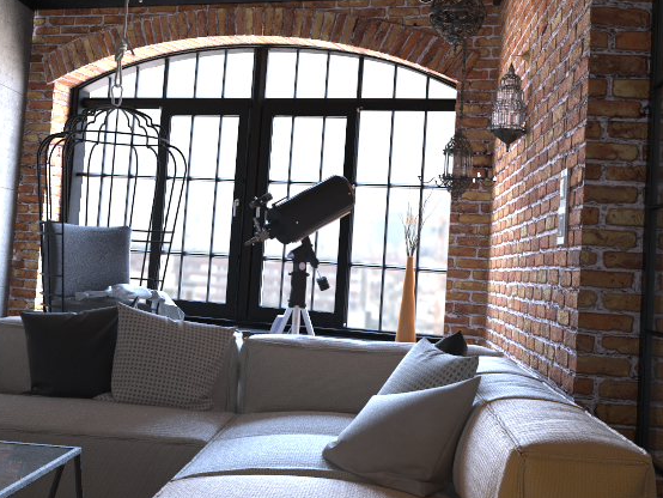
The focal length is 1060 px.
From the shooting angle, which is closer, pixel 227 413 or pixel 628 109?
pixel 628 109

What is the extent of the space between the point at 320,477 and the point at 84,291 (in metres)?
2.94

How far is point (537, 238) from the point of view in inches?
167

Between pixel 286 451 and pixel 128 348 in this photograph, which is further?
pixel 128 348

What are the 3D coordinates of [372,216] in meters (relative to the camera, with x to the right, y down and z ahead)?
(1.74, -1.41, 44.98)

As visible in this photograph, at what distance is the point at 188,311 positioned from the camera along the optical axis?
722 cm

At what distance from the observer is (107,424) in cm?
357

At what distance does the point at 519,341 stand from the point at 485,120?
6.69 ft

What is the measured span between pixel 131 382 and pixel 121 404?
0.09 metres

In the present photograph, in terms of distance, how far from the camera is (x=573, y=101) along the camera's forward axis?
3.56 m

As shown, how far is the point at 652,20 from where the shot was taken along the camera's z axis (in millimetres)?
3308

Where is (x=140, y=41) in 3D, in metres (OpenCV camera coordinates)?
(-1.29, -1.41, 7.09)

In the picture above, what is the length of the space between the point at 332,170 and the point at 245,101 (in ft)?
125

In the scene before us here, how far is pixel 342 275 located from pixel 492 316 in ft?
4.37

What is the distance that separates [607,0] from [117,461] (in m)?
2.15

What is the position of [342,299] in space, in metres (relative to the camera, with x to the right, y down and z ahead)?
(0.07, 0.32, 6.84)

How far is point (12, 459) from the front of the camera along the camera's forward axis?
2.71m

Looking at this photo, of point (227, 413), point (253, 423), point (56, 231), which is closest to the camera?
point (253, 423)

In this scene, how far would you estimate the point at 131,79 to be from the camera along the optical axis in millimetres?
44837

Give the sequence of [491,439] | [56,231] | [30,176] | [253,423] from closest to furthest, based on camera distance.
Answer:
[491,439]
[253,423]
[56,231]
[30,176]

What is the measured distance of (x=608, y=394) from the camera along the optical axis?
3304mm

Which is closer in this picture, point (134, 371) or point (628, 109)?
point (628, 109)

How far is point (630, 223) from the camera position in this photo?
3.31 m
